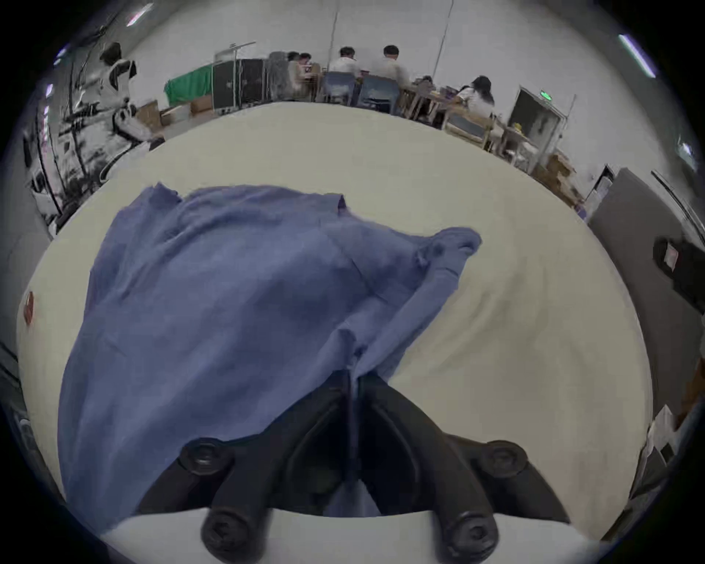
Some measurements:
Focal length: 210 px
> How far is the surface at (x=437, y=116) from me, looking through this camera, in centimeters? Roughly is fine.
304 centimeters.
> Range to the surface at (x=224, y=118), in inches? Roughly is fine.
22 inches.
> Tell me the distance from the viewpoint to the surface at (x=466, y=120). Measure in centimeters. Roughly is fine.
166 centimeters.
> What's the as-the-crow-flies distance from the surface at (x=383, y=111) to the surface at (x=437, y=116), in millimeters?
1627 millimeters.
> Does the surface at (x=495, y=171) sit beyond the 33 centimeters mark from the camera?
Yep.
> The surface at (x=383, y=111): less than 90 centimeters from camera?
Nope.
